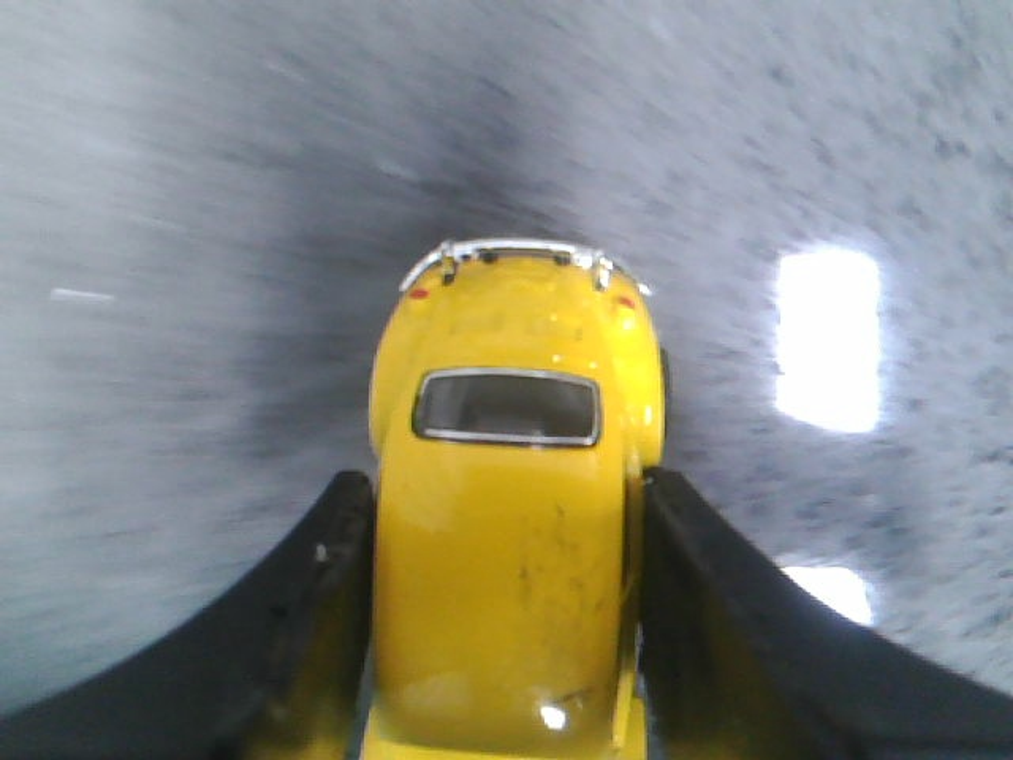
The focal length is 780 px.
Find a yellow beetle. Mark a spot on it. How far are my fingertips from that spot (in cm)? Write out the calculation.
Where the fingertips would meet: at (504, 570), depth ≈ 11.6 cm
Yellow beetle: at (518, 387), depth ≈ 10.0 cm
Forward = object depth − fingertip depth = 10.0 − 11.6 = -1.6 cm
Right of the fingertips ≈ 0.2 cm
Down from the fingertips ≈ -2.8 cm
Total distance = √(forward² + right² + down²) = √((-1.6)² + 0.2² + (-2.8)²) = 3.2 cm
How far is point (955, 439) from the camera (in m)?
0.138
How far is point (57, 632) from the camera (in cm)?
17.5
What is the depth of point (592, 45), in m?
0.139
